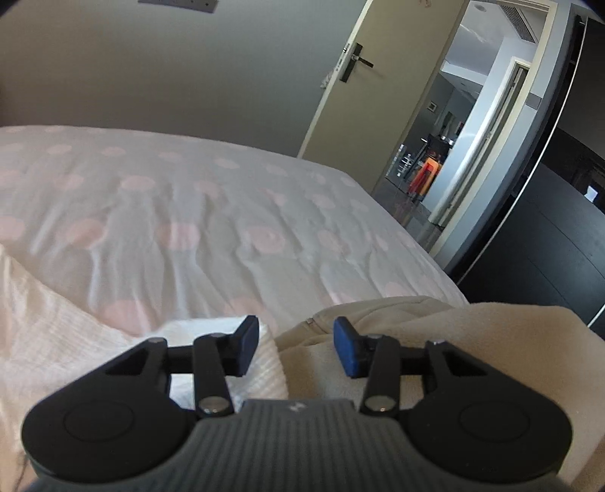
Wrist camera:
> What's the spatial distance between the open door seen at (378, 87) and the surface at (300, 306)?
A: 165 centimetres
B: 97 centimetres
A
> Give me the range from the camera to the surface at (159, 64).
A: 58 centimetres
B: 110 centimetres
B
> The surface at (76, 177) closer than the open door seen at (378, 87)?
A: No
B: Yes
B
